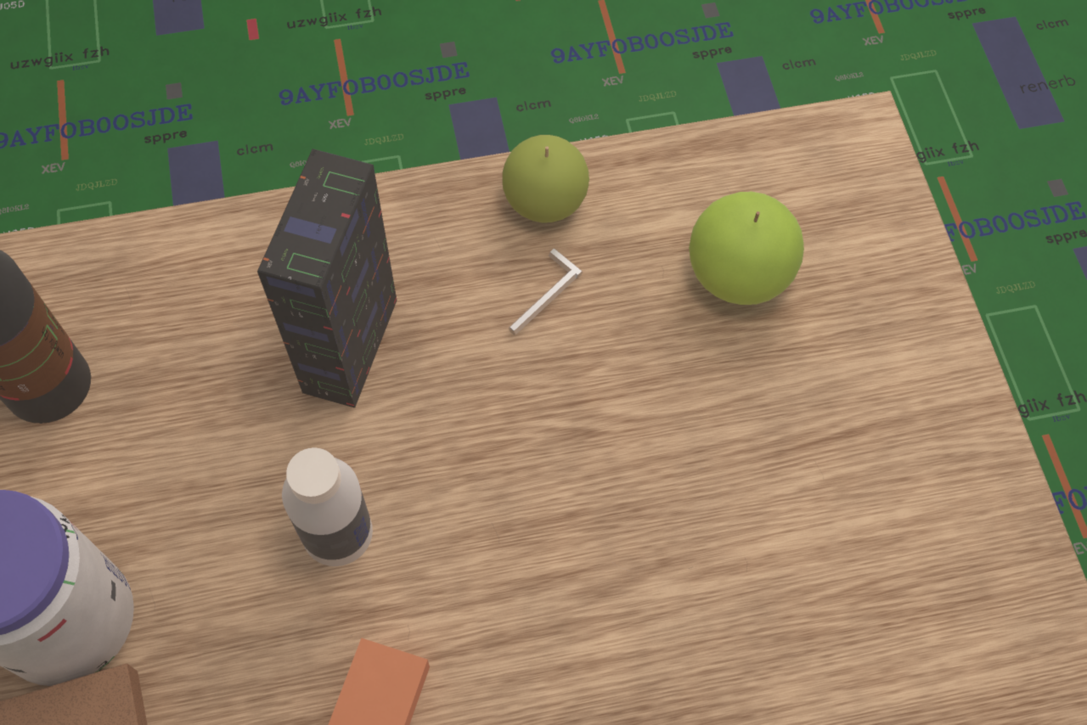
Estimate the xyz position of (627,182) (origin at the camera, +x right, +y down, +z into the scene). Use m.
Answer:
(0.064, -0.137, 0.952)

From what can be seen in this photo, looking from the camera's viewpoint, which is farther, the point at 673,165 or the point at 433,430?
the point at 673,165

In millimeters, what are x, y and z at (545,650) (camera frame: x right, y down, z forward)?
(1, 184, 799)

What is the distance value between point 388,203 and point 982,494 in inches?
18.64

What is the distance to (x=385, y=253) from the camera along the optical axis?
2.729 ft

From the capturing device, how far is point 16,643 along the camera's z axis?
68.1cm

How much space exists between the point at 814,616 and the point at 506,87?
112.7 cm

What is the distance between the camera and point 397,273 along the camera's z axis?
91.3cm

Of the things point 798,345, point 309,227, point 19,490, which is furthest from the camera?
point 798,345

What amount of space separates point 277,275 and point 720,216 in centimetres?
31.6

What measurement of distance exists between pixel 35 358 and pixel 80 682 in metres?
0.203

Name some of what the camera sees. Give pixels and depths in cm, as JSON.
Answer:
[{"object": "hex key", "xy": [550, 293], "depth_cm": 90.2}]

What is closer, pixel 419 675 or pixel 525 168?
pixel 419 675

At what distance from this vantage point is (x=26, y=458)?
0.846 metres

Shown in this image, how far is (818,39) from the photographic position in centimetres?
181.7

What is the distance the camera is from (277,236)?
72.3cm

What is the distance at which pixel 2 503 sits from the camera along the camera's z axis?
0.689m

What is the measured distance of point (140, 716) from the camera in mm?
761
